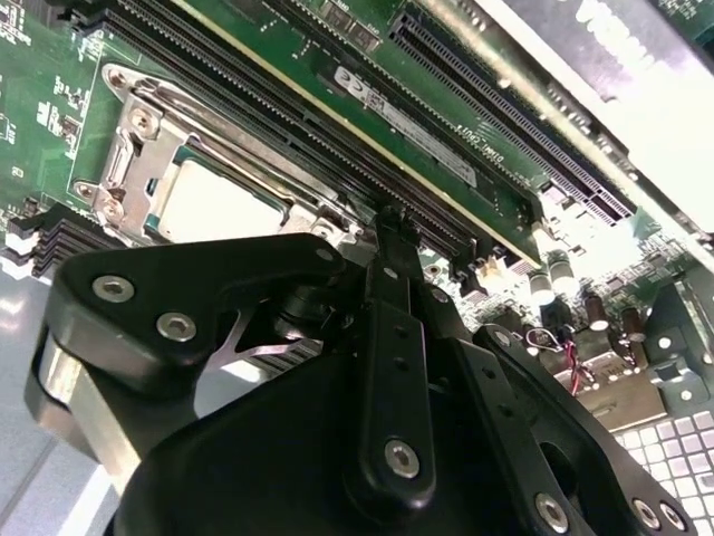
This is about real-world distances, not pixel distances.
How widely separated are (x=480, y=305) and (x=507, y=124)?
0.085 m

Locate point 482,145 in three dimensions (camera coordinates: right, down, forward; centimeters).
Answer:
(3.9, -3.7, 13.5)

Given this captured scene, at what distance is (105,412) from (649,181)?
87mm

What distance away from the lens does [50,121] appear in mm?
152

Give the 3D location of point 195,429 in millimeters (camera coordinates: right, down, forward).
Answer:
(-23, 23, 62)

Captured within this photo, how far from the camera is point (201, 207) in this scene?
15.8 centimetres

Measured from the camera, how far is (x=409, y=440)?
0.067 m

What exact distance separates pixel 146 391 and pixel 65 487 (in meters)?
0.147

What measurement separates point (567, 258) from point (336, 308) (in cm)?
9.5

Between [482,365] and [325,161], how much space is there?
0.272 feet

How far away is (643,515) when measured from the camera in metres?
0.075

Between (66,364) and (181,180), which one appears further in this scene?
(181,180)

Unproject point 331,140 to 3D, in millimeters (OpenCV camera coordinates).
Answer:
(-7, -39, 137)

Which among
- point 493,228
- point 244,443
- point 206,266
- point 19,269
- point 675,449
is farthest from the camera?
point 19,269

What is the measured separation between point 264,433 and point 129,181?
0.126m

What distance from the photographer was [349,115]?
4.04 inches

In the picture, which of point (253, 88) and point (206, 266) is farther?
point (253, 88)

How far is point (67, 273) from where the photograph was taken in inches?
2.76

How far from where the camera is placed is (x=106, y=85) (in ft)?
0.458

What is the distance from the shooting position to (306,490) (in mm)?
60

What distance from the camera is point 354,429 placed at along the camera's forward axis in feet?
0.222

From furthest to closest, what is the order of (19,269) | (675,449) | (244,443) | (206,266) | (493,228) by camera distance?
(19,269) > (675,449) > (493,228) > (206,266) > (244,443)

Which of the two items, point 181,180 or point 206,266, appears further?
point 181,180
